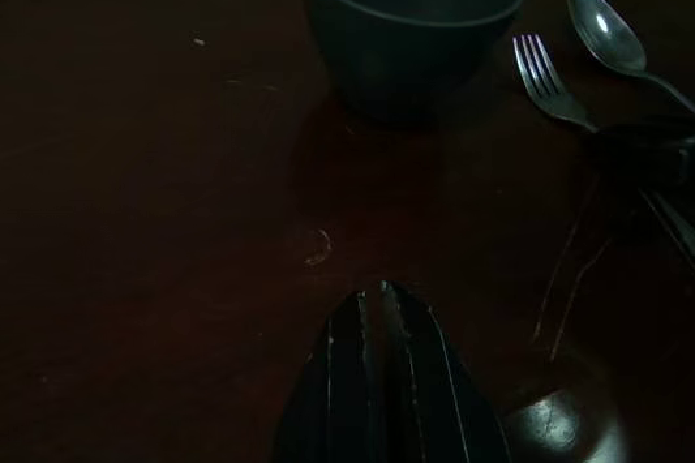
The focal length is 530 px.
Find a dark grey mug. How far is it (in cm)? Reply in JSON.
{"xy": [410, 3], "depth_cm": 28.1}
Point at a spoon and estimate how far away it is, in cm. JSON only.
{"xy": [606, 35], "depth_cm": 32.9}
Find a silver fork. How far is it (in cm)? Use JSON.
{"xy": [549, 94], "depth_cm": 30.5}
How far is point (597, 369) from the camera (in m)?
0.204
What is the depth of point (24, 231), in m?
0.210
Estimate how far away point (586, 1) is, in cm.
33.4
